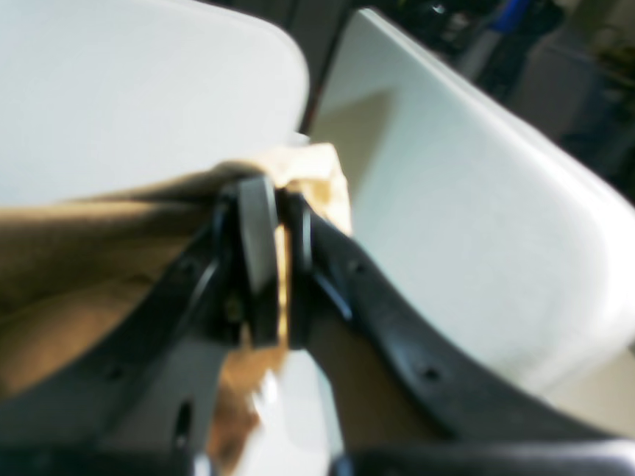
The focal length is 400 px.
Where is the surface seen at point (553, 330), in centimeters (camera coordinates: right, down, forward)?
(14.9, 5.9, 27.4)

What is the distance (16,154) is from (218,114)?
23.5 centimetres

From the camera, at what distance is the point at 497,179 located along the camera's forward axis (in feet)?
1.11

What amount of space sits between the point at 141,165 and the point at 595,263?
433mm

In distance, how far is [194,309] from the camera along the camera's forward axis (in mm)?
72

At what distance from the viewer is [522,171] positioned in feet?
1.04

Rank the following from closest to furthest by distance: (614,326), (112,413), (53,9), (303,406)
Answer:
(112,413) → (614,326) → (53,9) → (303,406)

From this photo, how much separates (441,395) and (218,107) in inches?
17.15

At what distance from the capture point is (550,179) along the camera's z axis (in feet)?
0.97

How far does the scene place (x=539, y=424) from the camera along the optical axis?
5.3 centimetres

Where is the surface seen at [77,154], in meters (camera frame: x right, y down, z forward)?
(-0.275, -0.095, 0.434)

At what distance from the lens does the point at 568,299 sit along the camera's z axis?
0.27m

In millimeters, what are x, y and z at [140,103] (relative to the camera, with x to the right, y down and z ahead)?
(-193, -146, 418)

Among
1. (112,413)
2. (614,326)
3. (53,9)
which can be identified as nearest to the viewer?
(112,413)

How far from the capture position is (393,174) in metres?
0.49

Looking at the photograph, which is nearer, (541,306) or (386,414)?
(386,414)

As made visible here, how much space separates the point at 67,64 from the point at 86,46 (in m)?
0.03

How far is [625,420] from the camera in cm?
81.5

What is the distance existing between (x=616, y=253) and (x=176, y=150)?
0.41 m

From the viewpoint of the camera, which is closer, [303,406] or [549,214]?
[549,214]

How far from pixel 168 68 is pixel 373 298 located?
0.42m

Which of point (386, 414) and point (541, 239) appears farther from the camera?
point (541, 239)

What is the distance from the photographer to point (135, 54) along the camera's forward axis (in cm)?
39.4
